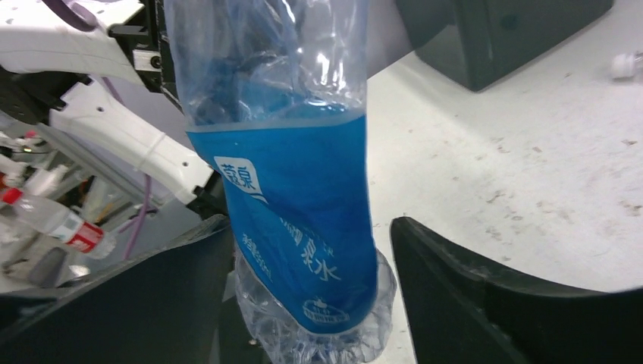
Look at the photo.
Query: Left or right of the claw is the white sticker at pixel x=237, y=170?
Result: Left.
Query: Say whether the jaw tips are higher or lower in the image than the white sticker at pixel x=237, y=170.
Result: Lower.
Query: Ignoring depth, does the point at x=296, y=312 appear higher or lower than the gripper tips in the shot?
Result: Lower.
